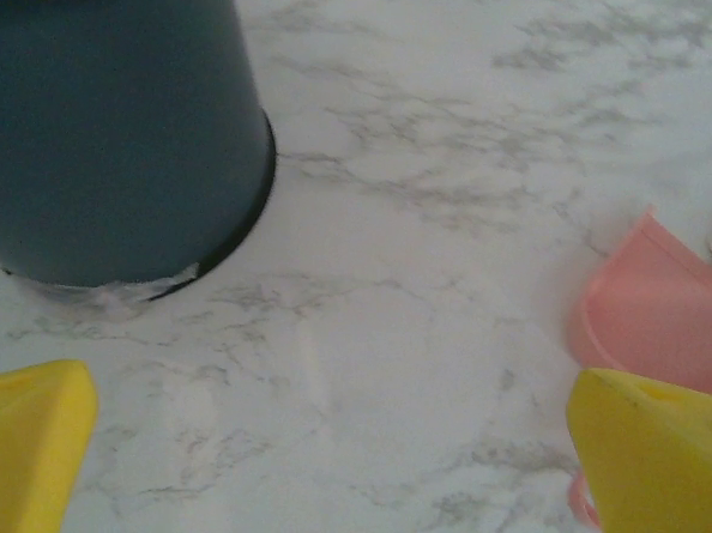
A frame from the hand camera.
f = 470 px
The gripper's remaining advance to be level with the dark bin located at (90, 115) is 11.3 centimetres.
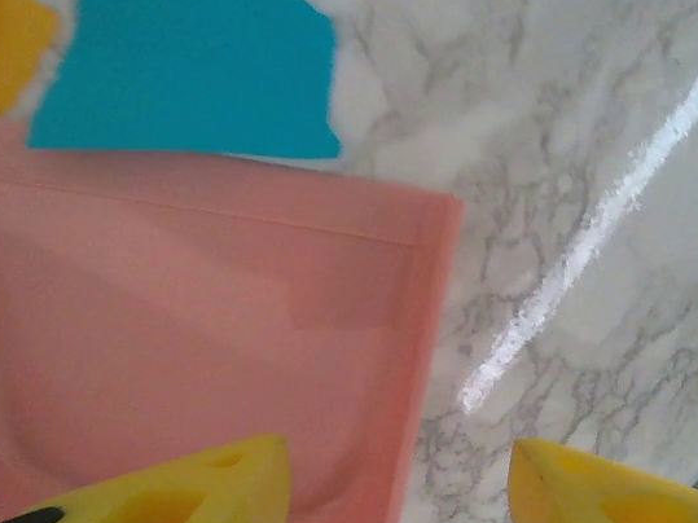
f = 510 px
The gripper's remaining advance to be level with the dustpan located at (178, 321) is 6.2 centimetres.
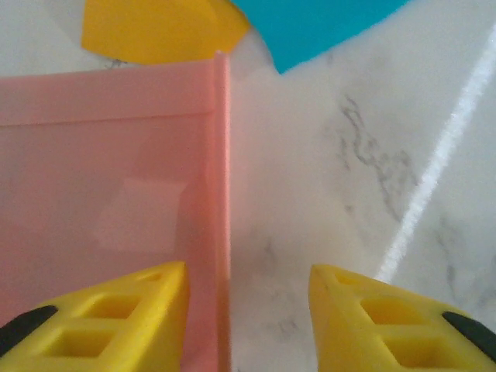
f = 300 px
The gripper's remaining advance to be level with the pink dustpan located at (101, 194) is 2.2 centimetres.
